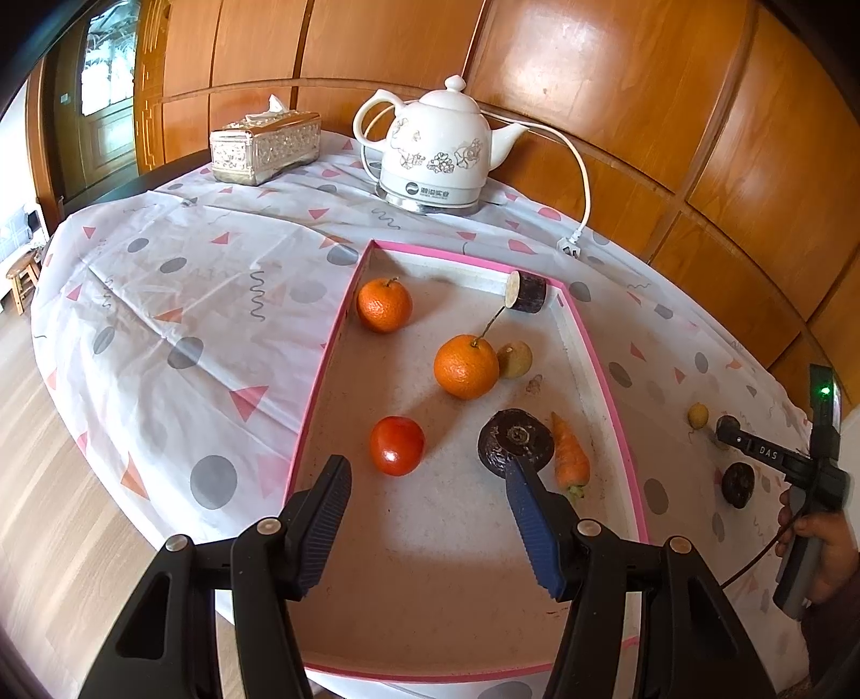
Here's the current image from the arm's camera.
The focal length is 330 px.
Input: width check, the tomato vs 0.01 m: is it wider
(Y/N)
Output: Y
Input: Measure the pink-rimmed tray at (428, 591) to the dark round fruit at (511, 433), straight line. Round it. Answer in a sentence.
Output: Measured point to point, the pink-rimmed tray at (428, 591) and the dark round fruit at (511, 433) are 0.09 m apart.
